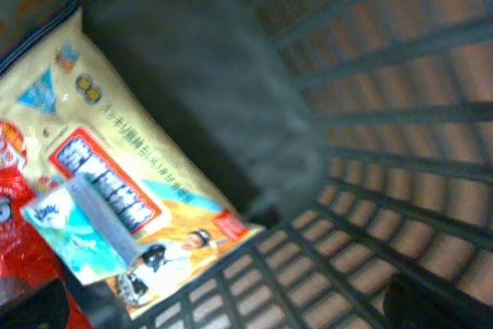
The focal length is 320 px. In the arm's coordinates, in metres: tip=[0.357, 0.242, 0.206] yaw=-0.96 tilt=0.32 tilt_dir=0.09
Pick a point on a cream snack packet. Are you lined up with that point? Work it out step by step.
Cream snack packet: pixel (50, 117)
Spot straight below the gripper: (193, 186)
Offset right in the picture ≈ -0.103 m
Offset up in the picture ≈ 0.051 m
Picture right, in the arm's axes = (cos(yaw), sin(yaw)) = (cos(-0.96), sin(-0.96)) = (0.574, -0.819)
Picture up, in the arm's axes = (-sin(yaw), cos(yaw)) = (0.819, 0.574)
Move = offset right × picture right + offset up × picture up = -0.103 × (0.574, -0.819) + 0.051 × (0.819, 0.574) = (-0.017, 0.114) m
Target = tip + move = (0.357, 0.242) + (-0.017, 0.114) = (0.340, 0.356) m
Length of the move = √((-0.017)² + 0.114²) = 0.115 m
Lined up (within 0.02 m)? 0.115 ≥ 0.02, so no
